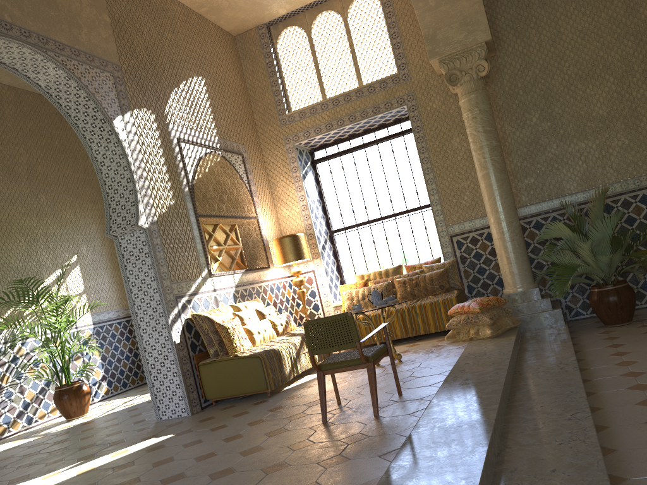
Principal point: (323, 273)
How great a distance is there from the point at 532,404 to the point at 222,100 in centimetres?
940

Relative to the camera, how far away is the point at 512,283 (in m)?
10.9

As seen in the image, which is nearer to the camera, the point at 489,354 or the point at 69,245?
the point at 489,354

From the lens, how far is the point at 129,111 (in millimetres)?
9295

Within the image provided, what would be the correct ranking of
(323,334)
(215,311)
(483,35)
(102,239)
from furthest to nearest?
(102,239) → (483,35) → (215,311) → (323,334)

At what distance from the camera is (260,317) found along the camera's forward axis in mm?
10859

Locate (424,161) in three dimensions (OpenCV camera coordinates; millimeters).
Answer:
(2213, -2470, 12287)

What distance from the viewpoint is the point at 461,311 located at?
999 cm

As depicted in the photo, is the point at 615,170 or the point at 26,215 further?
the point at 26,215

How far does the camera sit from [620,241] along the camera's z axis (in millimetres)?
9954

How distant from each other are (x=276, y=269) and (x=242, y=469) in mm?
7769

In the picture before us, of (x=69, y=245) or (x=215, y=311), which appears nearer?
(x=215, y=311)

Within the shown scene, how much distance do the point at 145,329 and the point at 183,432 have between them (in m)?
2.08

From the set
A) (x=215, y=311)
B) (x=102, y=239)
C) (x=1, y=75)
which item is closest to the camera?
(x=215, y=311)

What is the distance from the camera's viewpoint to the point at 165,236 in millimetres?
9448

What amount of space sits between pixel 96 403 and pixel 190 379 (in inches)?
225

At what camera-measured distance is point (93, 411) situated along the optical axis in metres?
12.4

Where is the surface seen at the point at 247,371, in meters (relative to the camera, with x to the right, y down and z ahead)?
(-1.21, 1.56, 8.95)

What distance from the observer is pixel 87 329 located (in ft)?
46.0

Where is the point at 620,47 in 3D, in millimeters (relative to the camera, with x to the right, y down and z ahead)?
(5721, -4352, 10766)

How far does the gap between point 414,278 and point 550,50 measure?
17.4ft

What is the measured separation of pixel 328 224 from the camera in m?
14.2

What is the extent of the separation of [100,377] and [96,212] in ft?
14.7
